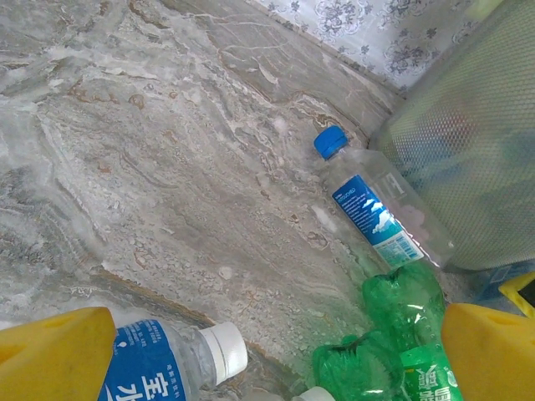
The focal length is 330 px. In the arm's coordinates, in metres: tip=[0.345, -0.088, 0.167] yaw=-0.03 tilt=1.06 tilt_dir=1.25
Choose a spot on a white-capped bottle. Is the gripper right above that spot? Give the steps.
White-capped bottle: at (180, 359)
Spot straight below the gripper: (191, 356)
Offset right in the image ~ -0.007 m
Offset up in the image ~ -0.002 m
Image right, in the arm's axes = (cos(yaw), sin(yaw)) = (cos(-0.03), sin(-0.03)) = (1.000, -0.030)
Image up, in the arm's axes = (-sin(yaw), cos(yaw)) = (0.030, 1.000)
Move = offset right * image right + offset up * image up = -0.007 * (1.000, -0.030) + (-0.002) * (0.030, 1.000) = (-0.007, -0.002) m
New position = tip + move = (0.345, -0.088) + (-0.007, -0.002) = (0.338, -0.090) m
Distance to move = sqrt((-0.007)**2 + (-0.002)**2) = 0.007 m
Lined up (within 0.02 m)? 0.007 < 0.02, so yes
